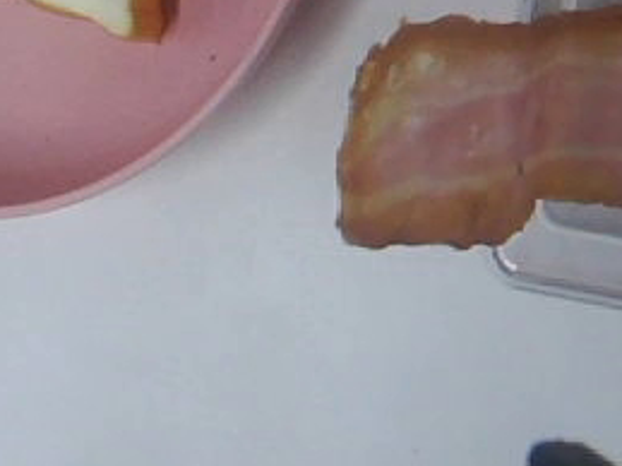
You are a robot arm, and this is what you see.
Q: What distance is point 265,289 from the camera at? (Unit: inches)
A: 12.7 inches
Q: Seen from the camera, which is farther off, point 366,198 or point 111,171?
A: point 111,171
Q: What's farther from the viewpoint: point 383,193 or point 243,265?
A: point 243,265
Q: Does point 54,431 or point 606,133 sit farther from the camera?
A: point 54,431
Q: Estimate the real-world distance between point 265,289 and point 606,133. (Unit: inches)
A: 3.8 inches
